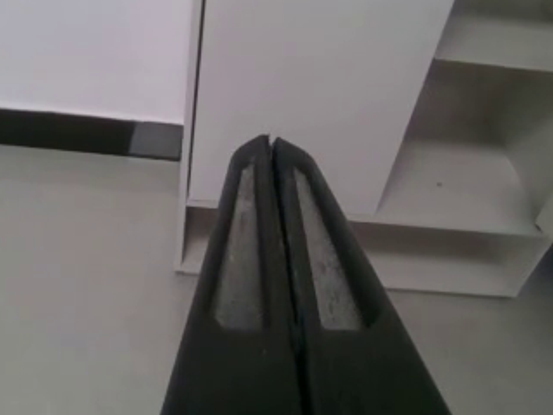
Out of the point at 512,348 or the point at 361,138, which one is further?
the point at 512,348

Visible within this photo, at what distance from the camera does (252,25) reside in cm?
49.1

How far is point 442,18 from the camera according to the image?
0.51 m

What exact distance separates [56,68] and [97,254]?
0.876 feet

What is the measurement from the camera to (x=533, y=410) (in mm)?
671

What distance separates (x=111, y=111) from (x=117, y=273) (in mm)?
250

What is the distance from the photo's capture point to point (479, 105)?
32.01 inches

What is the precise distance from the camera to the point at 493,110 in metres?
0.81

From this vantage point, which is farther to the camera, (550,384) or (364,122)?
(550,384)

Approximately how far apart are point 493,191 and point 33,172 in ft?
2.04

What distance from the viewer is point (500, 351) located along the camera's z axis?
0.73m

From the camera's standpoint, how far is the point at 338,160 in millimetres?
603

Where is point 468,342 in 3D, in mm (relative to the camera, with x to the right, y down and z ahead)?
(236, 167, 729)

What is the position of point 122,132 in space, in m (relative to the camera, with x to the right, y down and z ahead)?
(-0.231, -0.111, 0.812)

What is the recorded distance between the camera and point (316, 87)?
1.777ft

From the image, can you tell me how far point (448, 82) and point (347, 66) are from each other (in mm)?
314

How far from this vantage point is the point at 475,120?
0.82 m

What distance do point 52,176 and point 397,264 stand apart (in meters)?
0.50

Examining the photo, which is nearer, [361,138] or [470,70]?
[361,138]

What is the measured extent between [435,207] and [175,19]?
0.41 meters

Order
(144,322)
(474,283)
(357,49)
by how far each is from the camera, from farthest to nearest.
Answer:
(474,283)
(144,322)
(357,49)

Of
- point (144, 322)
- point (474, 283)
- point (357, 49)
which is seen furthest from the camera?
point (474, 283)

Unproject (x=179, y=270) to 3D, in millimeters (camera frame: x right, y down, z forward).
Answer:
(-124, 78, 700)
